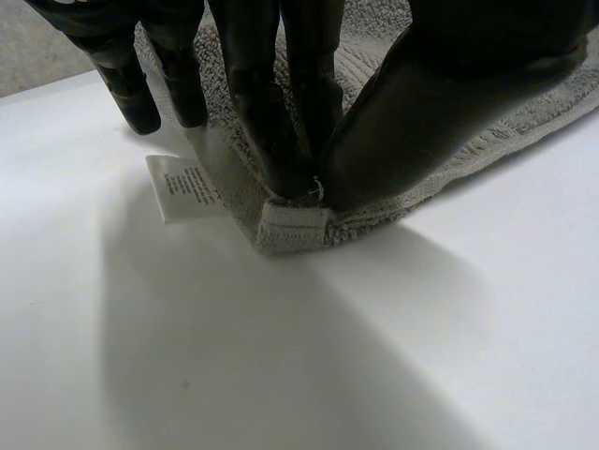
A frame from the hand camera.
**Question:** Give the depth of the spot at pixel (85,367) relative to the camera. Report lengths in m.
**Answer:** 0.098 meters

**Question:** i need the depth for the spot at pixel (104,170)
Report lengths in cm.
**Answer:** 18.8 centimeters

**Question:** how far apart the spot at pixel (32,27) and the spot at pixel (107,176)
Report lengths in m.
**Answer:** 0.479 meters

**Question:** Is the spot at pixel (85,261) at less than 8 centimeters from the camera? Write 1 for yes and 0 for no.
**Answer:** 0

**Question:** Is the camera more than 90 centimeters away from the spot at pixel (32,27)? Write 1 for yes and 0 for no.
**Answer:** 0

